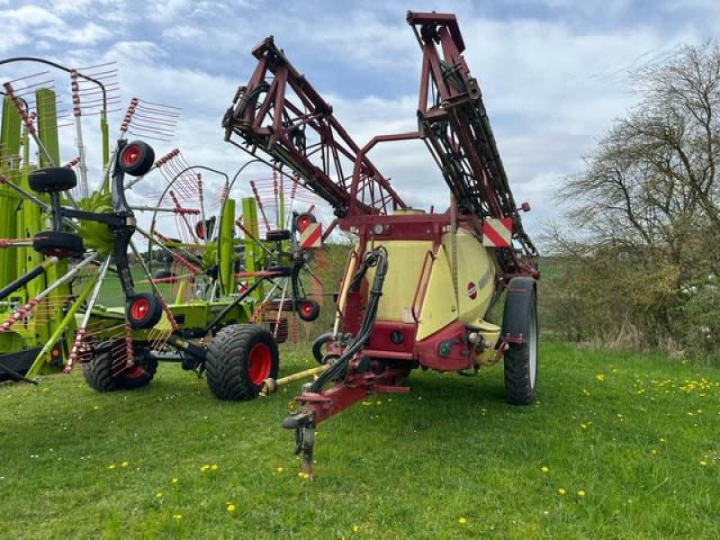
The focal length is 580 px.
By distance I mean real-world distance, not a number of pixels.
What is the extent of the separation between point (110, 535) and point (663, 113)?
12.9m

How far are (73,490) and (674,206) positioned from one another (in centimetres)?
1220

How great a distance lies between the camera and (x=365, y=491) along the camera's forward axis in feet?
12.1

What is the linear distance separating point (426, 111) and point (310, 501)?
2.84m

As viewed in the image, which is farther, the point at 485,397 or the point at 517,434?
the point at 485,397

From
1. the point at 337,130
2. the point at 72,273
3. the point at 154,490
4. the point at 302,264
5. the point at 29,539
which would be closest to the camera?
the point at 29,539

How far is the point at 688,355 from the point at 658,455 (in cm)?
681

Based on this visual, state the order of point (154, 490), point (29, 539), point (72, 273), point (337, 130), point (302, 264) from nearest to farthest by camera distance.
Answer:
point (29, 539)
point (154, 490)
point (72, 273)
point (337, 130)
point (302, 264)

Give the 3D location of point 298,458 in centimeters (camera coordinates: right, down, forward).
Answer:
(-46, 140, 432)

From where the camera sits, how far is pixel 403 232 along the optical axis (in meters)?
5.20

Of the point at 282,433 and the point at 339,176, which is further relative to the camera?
the point at 339,176

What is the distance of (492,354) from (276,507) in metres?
2.56

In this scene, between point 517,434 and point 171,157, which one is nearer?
point 517,434

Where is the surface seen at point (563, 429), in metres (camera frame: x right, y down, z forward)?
(1.76, 1.38, 5.02)

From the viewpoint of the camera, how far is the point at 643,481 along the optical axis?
386cm

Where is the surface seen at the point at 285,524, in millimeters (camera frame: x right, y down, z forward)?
(-416, 1425, 3254)

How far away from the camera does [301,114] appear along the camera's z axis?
576cm

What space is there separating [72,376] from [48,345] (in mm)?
3980

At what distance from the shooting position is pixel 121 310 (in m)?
6.48

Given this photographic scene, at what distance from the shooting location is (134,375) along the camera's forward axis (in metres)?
7.17

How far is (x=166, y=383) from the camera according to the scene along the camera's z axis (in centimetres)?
753

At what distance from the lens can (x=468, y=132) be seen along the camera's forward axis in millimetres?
4648

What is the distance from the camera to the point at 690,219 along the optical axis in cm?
1105
